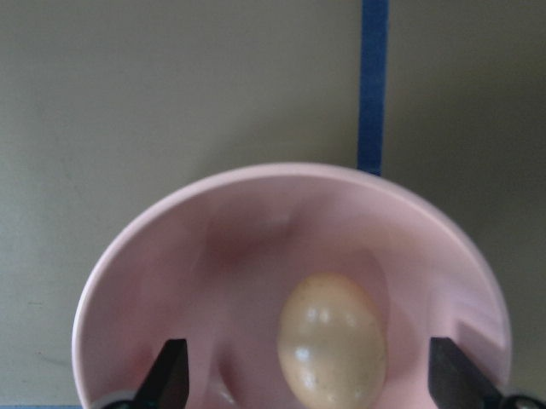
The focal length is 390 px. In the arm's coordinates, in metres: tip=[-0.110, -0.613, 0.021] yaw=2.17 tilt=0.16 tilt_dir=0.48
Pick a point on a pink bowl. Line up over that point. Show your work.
Pink bowl: at (206, 267)
Going straight down, the gripper lands at: (305, 347)
Gap right in the image: about -0.041 m
Gap up in the image: about 0.032 m
Image right, in the arm's axes = (cos(yaw), sin(yaw)) = (cos(2.17), sin(2.17)) = (-0.564, 0.826)
Image up, in the arm's axes = (-sin(yaw), cos(yaw)) = (-0.826, -0.564)
Move = gap right * image right + gap up * image up = -0.041 * (-0.564, 0.826) + 0.032 * (-0.826, -0.564) = (-0.003, -0.052) m
Target = tip + move = (-0.110, -0.613) + (-0.003, -0.052) = (-0.113, -0.665) m
Distance to move = sqrt((-0.003)^2 + (-0.052)^2) = 0.052 m
Lined up already (within 0.02 m)? 0.052 >= 0.02, so no
